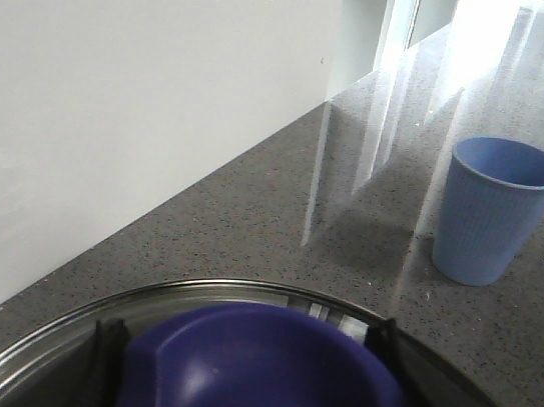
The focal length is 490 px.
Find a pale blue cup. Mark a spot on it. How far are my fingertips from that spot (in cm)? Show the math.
Where the fingertips would meet: pixel (247, 360), depth ≈ 11.6 cm
Pale blue cup: pixel (494, 210), depth ≈ 36.3 cm
Forward = object depth - fingertip depth = 36.3 - 11.6 = 24.7 cm
Right of the fingertips ≈ 17.9 cm
Down from the fingertips ≈ -4.0 cm
Straight-line distance = √(forward² + right² + down²) = √(24.7² + 17.9² + (-4.0)²) = 30.8 cm
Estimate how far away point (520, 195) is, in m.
0.35
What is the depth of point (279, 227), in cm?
45.2
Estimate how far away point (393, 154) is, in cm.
58.4
